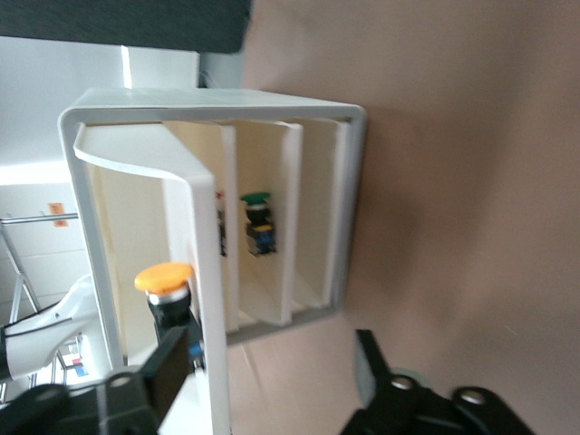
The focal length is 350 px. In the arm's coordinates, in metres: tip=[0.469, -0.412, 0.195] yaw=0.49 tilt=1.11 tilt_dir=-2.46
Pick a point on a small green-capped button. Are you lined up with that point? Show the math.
Small green-capped button: pixel (258, 222)
Where the gripper would land if it went straight down: (526, 271)
Gap right in the image ≈ -0.269 m
Gap up in the image ≈ -0.011 m, ignoring height (the point only appears above the landing spot because of the viewpoint)
Image right, in the arm's axes = (cos(yaw), sin(yaw)) = (cos(0.49), sin(0.49)) = (0.882, 0.471)
Image up, in the arm's axes = (-sin(yaw), cos(yaw)) = (-0.471, 0.882)
Move = gap right × image right + gap up × image up = -0.269 × (0.882, 0.471) + (-0.011) × (-0.471, 0.882) = (-0.232, -0.136) m
Goal = tip + move = (0.469, -0.412) + (-0.232, -0.136) = (0.237, -0.548) m
Distance to move = √((-0.232)² + (-0.136)²) = 0.269 m
Lined up (within 0.02 m)? 0.269 ≥ 0.02, so no
